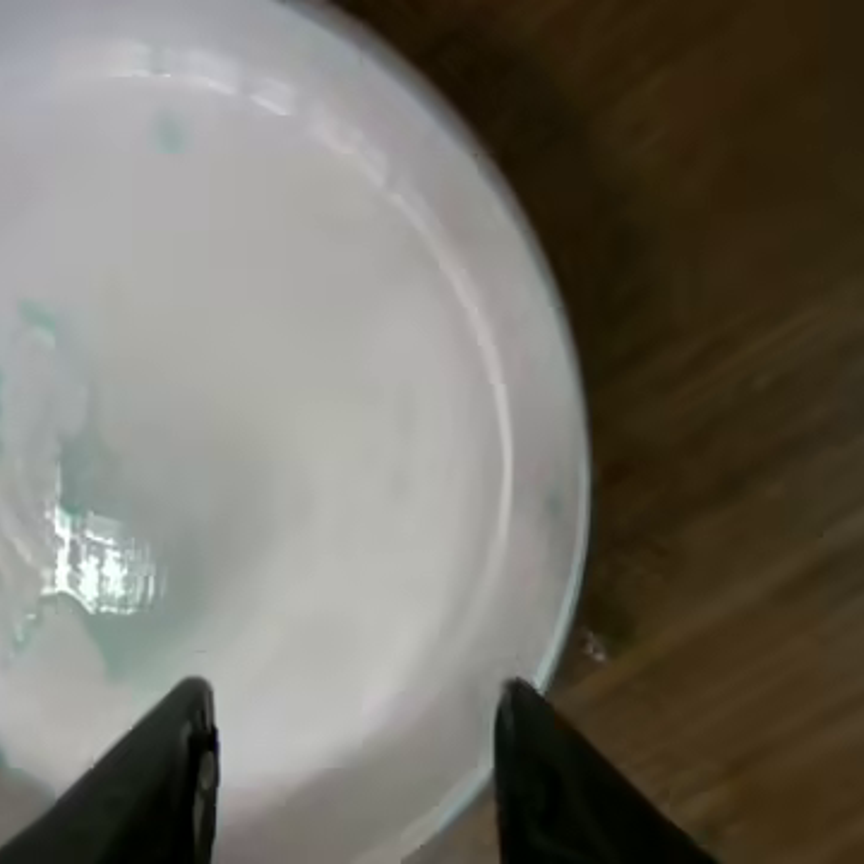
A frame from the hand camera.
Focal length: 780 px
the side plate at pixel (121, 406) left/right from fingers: left: 5 cm
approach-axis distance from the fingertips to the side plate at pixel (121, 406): 8 cm
